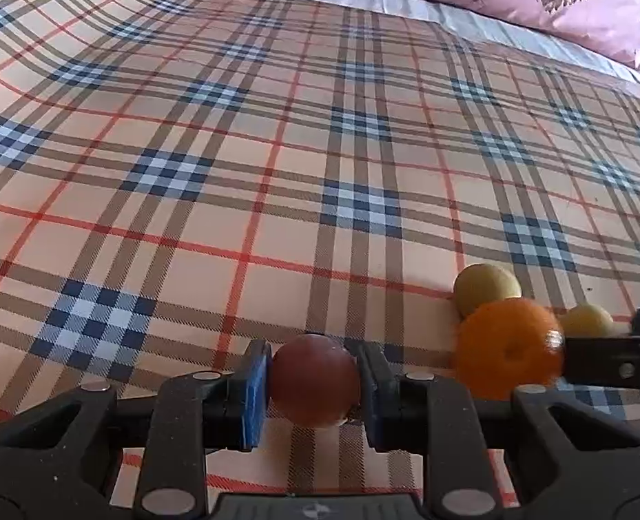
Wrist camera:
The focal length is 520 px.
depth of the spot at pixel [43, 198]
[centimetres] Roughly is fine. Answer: 22 centimetres
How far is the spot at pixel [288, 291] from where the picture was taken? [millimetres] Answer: 210 millimetres
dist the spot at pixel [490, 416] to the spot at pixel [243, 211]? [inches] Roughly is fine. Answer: 7 inches
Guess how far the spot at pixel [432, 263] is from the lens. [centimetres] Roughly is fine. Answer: 24 centimetres
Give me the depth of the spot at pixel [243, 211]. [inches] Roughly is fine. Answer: 9 inches
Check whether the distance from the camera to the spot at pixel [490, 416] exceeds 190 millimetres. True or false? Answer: False
